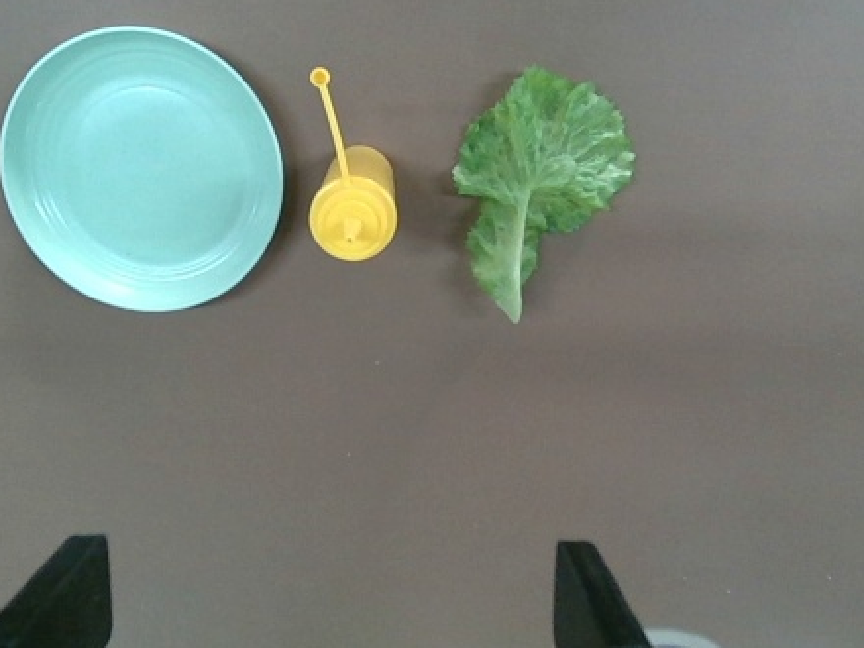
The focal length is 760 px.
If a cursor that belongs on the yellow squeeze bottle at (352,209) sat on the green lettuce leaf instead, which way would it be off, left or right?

right

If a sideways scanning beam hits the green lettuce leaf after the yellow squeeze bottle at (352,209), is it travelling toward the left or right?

right

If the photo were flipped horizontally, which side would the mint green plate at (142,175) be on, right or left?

right

